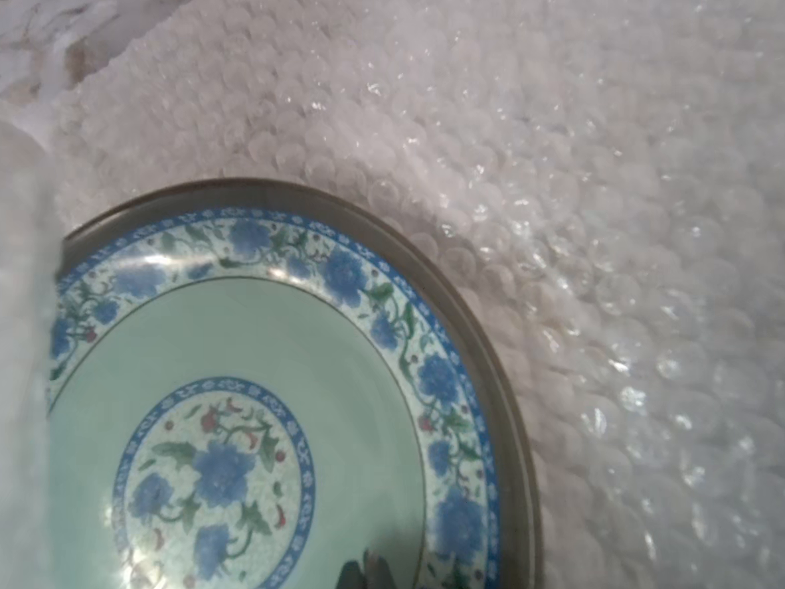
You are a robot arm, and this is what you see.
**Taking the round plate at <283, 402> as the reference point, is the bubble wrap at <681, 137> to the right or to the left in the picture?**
right

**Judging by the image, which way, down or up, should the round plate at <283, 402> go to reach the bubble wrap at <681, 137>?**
up

